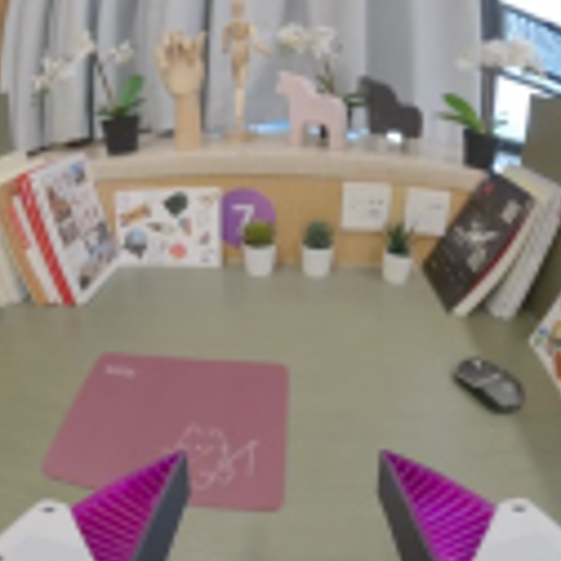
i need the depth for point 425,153 76.8 centimeters, roughly.
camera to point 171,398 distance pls Its depth is about 43.7 centimeters.
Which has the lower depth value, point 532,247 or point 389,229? Should be point 532,247.
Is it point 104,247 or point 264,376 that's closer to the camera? Point 264,376.
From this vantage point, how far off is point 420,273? 73.8 centimeters from the camera.
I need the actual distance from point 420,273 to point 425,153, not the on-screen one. Just about 26.4 centimeters.
